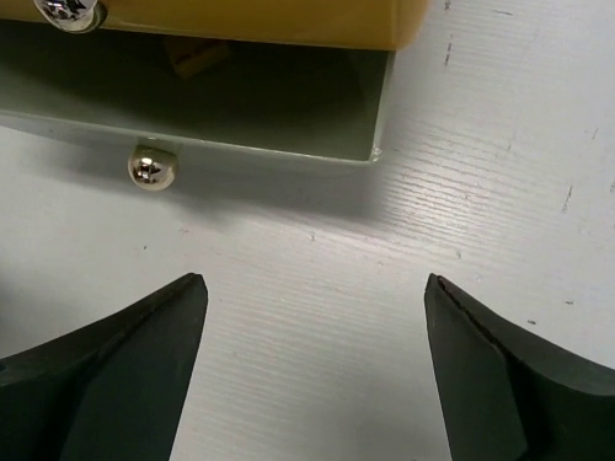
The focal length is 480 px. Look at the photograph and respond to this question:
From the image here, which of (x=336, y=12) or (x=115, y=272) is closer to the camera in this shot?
(x=336, y=12)

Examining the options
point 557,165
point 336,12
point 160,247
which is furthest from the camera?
point 160,247

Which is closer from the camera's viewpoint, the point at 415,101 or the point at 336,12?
the point at 336,12

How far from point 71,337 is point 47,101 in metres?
0.206

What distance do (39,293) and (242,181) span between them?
14.7 cm

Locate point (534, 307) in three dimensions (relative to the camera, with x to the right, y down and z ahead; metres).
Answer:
(0.120, 0.041, 0.248)

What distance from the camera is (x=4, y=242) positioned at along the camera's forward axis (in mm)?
315

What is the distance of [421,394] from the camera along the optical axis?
25.6 cm

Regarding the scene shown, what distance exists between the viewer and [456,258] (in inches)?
10.16

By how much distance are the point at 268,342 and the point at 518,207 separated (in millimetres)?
157

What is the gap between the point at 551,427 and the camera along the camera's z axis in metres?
0.063

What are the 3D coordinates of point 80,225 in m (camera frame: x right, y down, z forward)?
(-0.140, -0.003, 0.305)

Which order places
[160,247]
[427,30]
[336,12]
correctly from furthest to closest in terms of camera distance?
[160,247]
[427,30]
[336,12]

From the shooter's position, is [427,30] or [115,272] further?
[115,272]

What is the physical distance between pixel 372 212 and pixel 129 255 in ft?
0.486

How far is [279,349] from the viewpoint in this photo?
10.77 inches

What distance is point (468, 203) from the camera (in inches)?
10.21

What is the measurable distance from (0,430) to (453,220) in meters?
0.233

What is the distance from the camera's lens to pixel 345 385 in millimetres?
265

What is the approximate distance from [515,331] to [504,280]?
168 mm

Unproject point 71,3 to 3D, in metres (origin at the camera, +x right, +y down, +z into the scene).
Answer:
(-0.075, -0.072, 0.156)

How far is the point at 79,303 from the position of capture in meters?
0.301

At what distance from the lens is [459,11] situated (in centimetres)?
26.9
